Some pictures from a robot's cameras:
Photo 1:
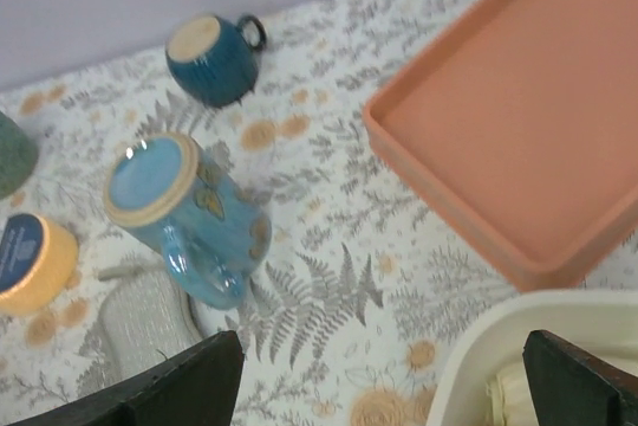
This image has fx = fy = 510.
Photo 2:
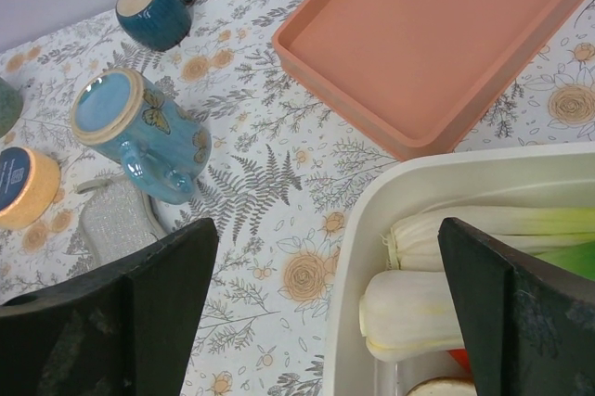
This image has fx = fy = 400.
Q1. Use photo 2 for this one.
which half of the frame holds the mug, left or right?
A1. left

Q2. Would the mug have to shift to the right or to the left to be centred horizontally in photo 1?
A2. right

